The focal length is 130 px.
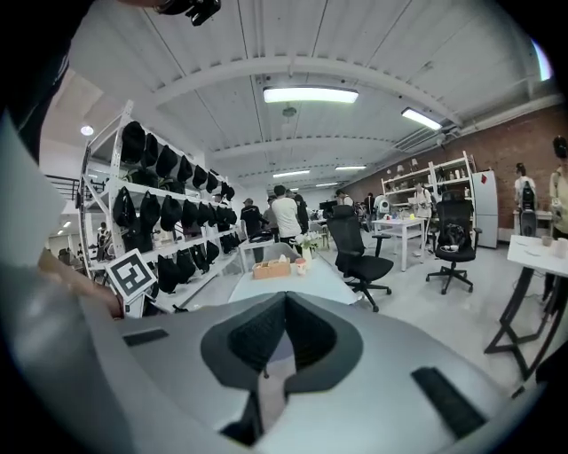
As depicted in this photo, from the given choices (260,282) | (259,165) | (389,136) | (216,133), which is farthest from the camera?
(259,165)

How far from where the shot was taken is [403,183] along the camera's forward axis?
10.979 ft

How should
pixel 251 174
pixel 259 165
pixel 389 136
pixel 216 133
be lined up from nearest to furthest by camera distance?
pixel 216 133 < pixel 389 136 < pixel 259 165 < pixel 251 174

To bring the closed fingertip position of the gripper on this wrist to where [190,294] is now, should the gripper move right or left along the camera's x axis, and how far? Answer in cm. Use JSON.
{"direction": "left", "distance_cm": 78.2}

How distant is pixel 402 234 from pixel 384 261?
2.497 feet

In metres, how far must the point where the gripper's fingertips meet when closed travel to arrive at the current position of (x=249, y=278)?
1.066

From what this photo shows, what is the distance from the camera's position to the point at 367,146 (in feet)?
10.257

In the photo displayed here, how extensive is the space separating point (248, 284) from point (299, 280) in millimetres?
387

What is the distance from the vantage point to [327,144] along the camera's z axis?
299.7cm

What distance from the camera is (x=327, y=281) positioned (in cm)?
81.2

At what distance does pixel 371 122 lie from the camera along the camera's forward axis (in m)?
2.243

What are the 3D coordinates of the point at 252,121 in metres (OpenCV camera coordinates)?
(-0.639, -1.983, 2.103)

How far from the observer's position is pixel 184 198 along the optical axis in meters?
1.021

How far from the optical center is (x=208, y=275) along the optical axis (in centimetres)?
125.4

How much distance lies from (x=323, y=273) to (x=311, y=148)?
11.843 feet

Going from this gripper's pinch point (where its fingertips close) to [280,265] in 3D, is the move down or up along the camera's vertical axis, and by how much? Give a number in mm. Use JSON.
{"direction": "down", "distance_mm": 252}

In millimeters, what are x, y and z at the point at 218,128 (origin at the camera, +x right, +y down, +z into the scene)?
(-1281, -1880, 2041)

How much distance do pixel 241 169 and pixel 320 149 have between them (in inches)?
103.92

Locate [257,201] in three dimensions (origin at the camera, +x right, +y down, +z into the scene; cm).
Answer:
(-121.5, -108.4, 556.5)

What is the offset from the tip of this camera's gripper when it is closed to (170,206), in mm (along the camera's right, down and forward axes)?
(-855, -210, 706)

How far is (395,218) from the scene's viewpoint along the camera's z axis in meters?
2.129

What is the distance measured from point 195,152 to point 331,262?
12.250 ft

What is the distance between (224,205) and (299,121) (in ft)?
7.132

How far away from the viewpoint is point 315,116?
2.123 m

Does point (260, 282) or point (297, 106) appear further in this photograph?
point (297, 106)

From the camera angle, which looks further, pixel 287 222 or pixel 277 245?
pixel 287 222
